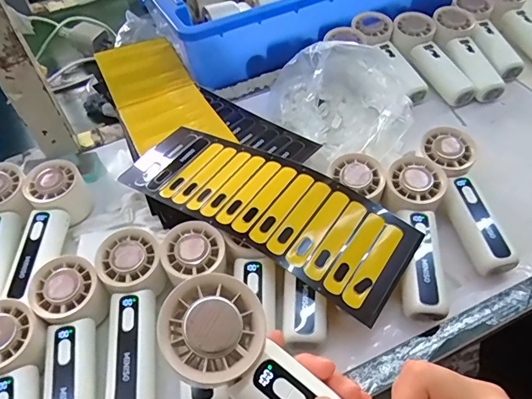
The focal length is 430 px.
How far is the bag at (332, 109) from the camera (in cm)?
51.1
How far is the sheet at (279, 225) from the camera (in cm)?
43.1
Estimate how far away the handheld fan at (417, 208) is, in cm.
40.7
